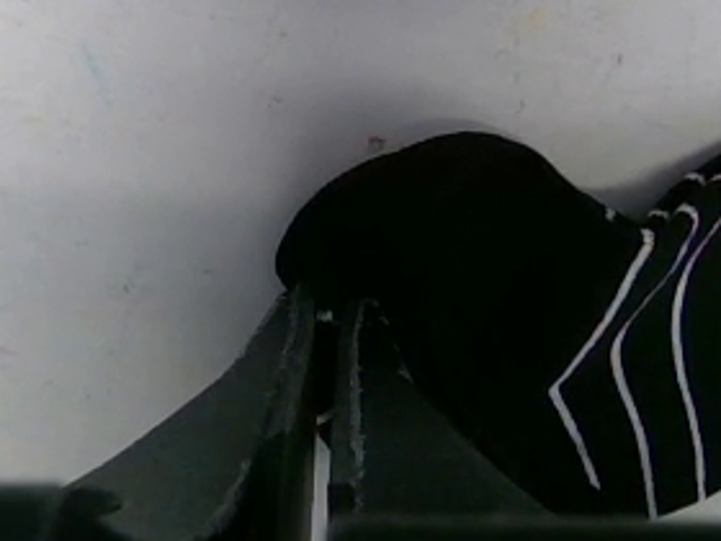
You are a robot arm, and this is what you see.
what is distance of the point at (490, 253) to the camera About 0.154 metres
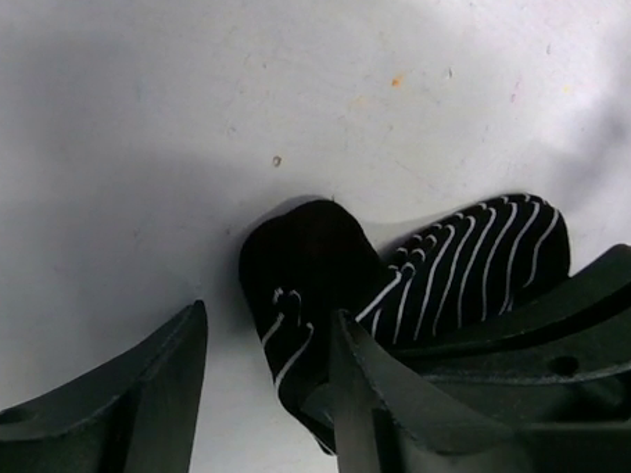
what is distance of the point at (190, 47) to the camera About 0.119 metres
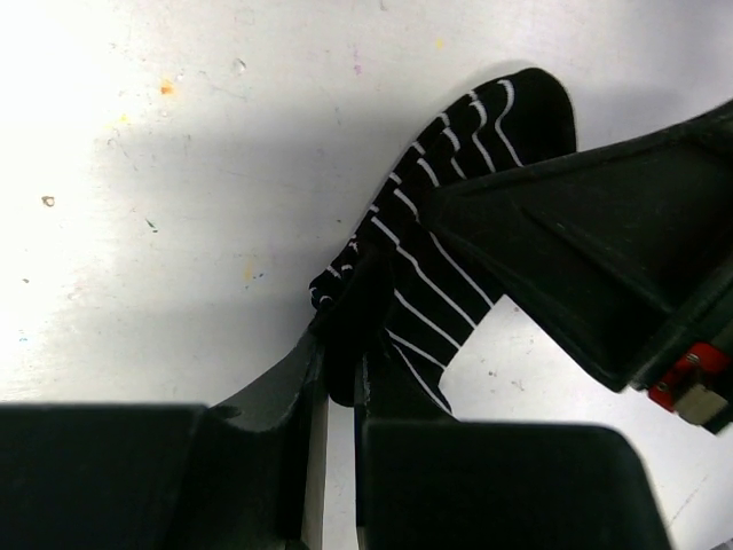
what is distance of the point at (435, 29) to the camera About 0.151 metres
